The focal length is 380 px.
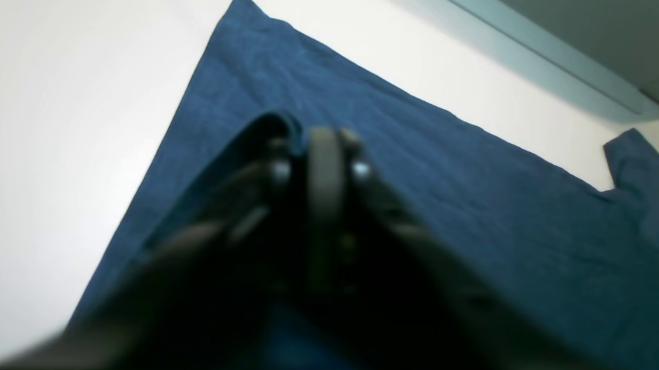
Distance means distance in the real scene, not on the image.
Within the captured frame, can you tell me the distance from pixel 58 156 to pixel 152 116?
0.191 ft

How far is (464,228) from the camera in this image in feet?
1.042

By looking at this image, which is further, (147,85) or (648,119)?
(648,119)

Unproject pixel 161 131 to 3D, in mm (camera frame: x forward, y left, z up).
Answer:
(233, 106, 34)

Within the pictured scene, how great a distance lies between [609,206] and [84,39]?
1.677ft

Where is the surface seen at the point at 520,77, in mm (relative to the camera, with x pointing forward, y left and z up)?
(454, -222, 127)

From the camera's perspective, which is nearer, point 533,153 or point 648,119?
point 533,153

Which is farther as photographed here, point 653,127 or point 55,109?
point 653,127

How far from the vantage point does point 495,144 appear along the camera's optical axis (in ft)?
1.239

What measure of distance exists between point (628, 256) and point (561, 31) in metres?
0.304

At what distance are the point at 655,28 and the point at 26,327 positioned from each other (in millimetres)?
699

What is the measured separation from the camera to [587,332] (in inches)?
13.41

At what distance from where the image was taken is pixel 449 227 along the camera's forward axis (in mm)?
310

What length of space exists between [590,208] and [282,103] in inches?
13.36

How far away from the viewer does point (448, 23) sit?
43.5 centimetres

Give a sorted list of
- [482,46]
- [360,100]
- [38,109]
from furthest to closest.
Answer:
[482,46]
[360,100]
[38,109]

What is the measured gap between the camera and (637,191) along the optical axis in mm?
460

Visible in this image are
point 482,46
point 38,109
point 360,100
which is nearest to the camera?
point 38,109

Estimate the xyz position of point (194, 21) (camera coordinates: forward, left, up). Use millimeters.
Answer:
(281, 103, 125)

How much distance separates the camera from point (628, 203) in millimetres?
443

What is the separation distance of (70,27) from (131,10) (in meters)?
0.043

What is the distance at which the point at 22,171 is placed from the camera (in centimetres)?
19.0

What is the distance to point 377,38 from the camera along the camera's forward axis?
14.44 inches
